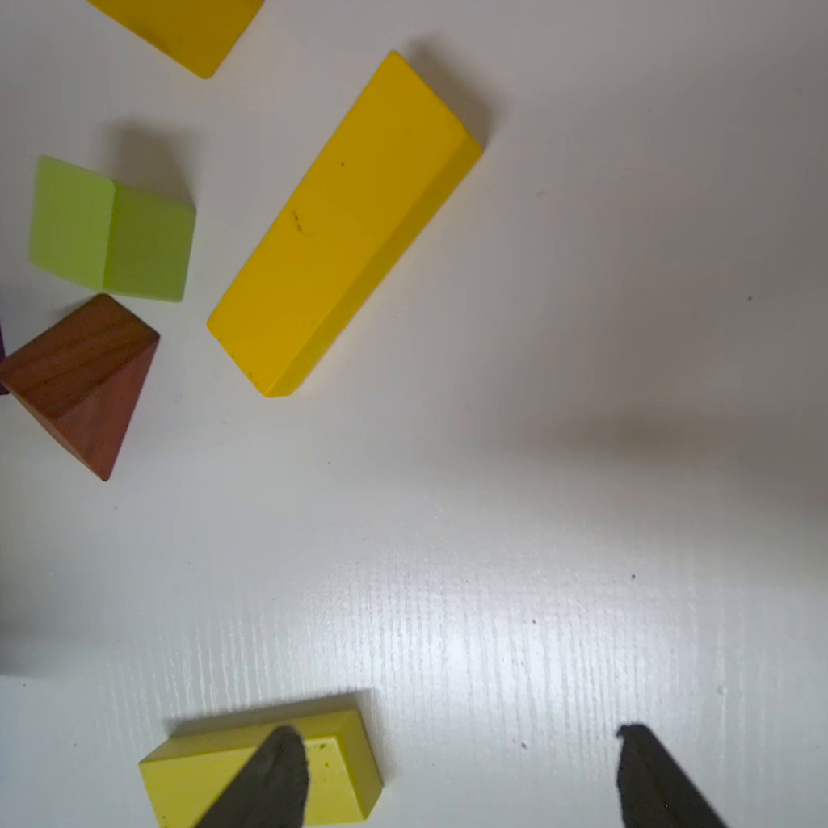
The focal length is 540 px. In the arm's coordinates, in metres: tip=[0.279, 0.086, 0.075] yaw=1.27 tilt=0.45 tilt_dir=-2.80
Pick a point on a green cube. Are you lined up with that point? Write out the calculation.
Green cube: at (115, 228)
Going straight down, the gripper lands at: (521, 605)
Gap right in the image ≈ -0.113 m
Gap up in the image ≈ 0.102 m
Image right, in the arm's axes = (cos(yaw), sin(yaw)) = (cos(1.27), sin(1.27)) = (0.296, 0.955)
Image up, in the arm's axes = (-sin(yaw), cos(yaw)) = (-0.955, 0.296)
Move = gap right · image right + gap up · image up = -0.113 · (0.296, 0.955) + 0.102 · (-0.955, 0.296) = (-0.131, -0.078) m
Goal = tip + move = (0.279, 0.086) + (-0.131, -0.078) = (0.148, 0.008) m
Length of the move = √((-0.131)² + (-0.078)²) = 0.152 m
Lined up (within 0.02 m)? 0.152 ≥ 0.02, so no
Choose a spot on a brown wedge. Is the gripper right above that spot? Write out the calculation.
Brown wedge: at (80, 379)
Going straight down, the gripper lands at: (521, 605)
Gap right in the image ≈ -0.141 m
Gap up in the image ≈ 0.062 m
Image right, in the arm's axes = (cos(yaw), sin(yaw)) = (cos(1.27), sin(1.27)) = (0.296, 0.955)
Image up, in the arm's axes = (-sin(yaw), cos(yaw)) = (-0.955, 0.296)
Move = gap right · image right + gap up · image up = -0.141 · (0.296, 0.955) + 0.062 · (-0.955, 0.296) = (-0.101, -0.116) m
Goal = tip + move = (0.279, 0.086) + (-0.101, -0.116) = (0.178, -0.030) m
Length of the move = √((-0.101)² + (-0.116)²) = 0.154 m
Lined up (within 0.02 m)? 0.154 ≥ 0.02, so no
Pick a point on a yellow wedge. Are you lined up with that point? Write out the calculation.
Yellow wedge: at (176, 19)
Going straight down, the gripper lands at: (521, 605)
Gap right in the image ≈ -0.095 m
Gap up in the image ≈ 0.154 m
Image right, in the arm's axes = (cos(yaw), sin(yaw)) = (cos(1.27), sin(1.27)) = (0.296, 0.955)
Image up, in the arm's axes = (-sin(yaw), cos(yaw)) = (-0.955, 0.296)
Move = gap right · image right + gap up · image up = -0.095 · (0.296, 0.955) + 0.154 · (-0.955, 0.296) = (-0.175, -0.045) m
Goal = tip + move = (0.279, 0.086) + (-0.175, -0.045) = (0.104, 0.041) m
Length of the move = √((-0.175)² + (-0.045)²) = 0.181 m
Lined up (within 0.02 m)? 0.181 ≥ 0.02, so no
